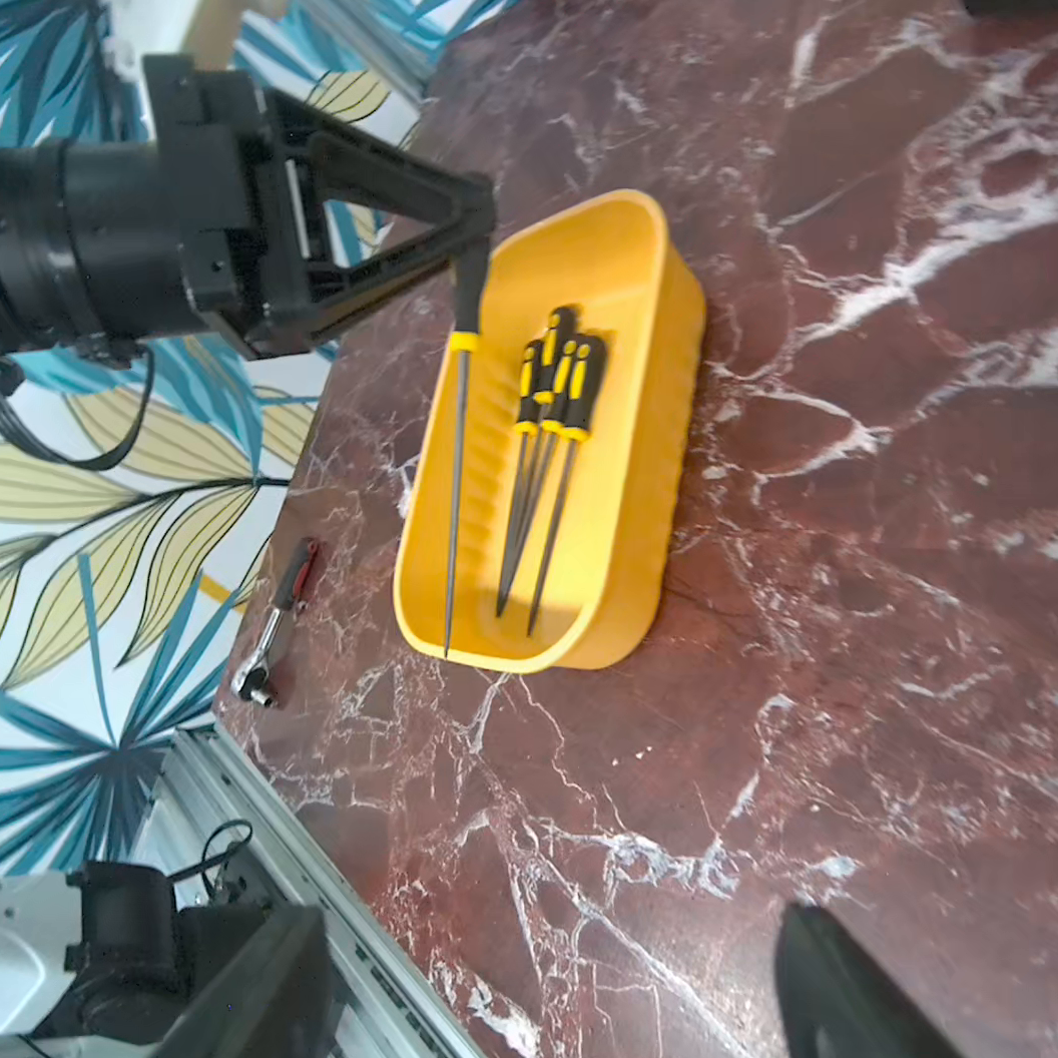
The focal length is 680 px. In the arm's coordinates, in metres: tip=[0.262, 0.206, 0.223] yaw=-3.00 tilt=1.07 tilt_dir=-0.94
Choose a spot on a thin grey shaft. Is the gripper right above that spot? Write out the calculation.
Thin grey shaft: at (574, 440)
Where the gripper would land: (939, 907)
Error right in the picture ~ -0.152 m
Error up in the picture ~ 0.241 m
Picture right, in the arm's axes = (cos(yaw), sin(yaw)) = (cos(-3.00), sin(-3.00)) = (-0.990, -0.141)
Picture up, in the arm's axes = (-sin(yaw), cos(yaw)) = (0.141, -0.990)
Move = error right * picture right + error up * picture up = -0.152 * (-0.990, -0.141) + 0.241 * (0.141, -0.990) = (0.184, -0.217) m
Goal = tip + move = (0.262, 0.206) + (0.184, -0.217) = (0.446, -0.011) m
Distance to move = sqrt(0.184**2 + (-0.217)**2) = 0.285 m
Lined up (within 0.02 m)? 0.285 >= 0.02, so no
